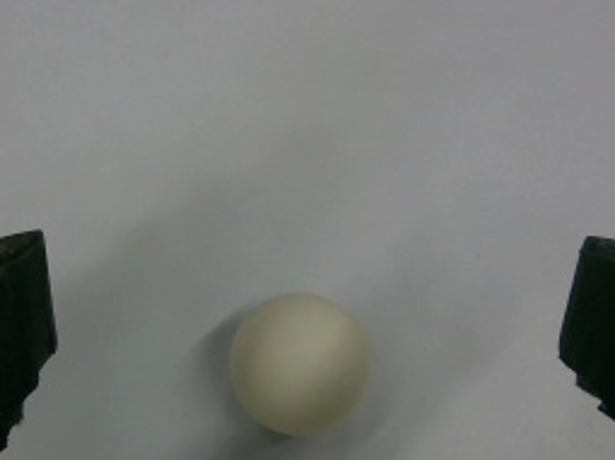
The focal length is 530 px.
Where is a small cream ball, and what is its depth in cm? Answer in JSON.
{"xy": [300, 364], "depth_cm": 13.6}
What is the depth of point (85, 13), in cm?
24.1
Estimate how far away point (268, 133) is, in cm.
21.1
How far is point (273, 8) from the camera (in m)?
0.24
